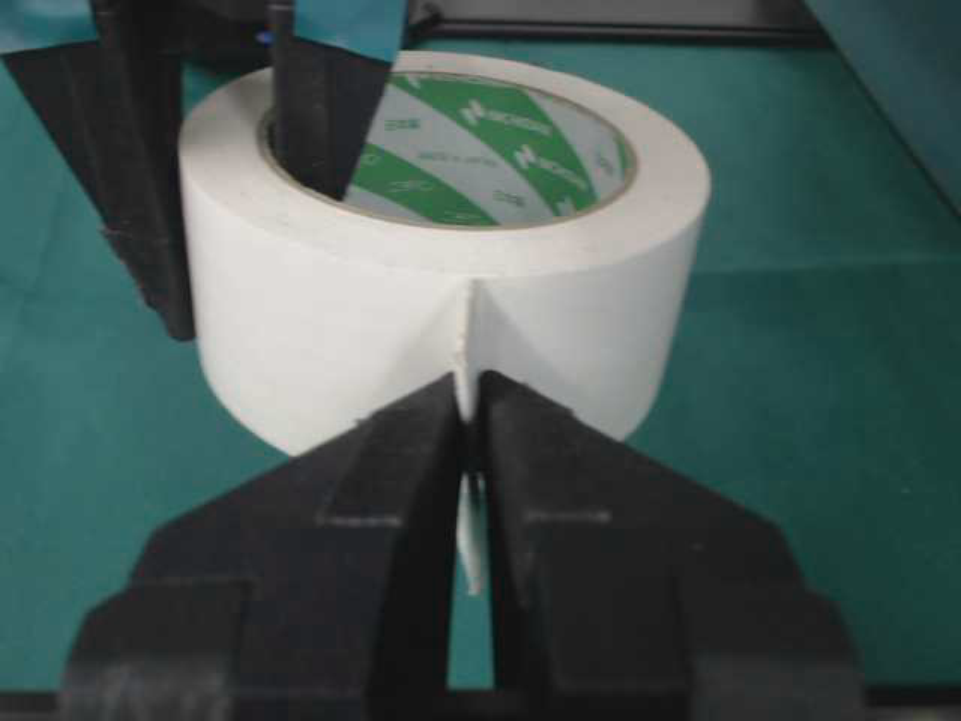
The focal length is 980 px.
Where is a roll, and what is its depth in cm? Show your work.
Location: (578, 232)
Opposite edges: (190, 260), (696, 235)
Size in pixels = sqrt((696 - 190)^2 + (260 - 235)^2) = 507 px
Real size ≈ 9.4 cm
Distance = focal length * real size / size in pixels = 980 * 9.4 / 507 = 18.2 cm
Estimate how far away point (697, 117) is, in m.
0.569
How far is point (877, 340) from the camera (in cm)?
43.6
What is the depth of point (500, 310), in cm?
17.2
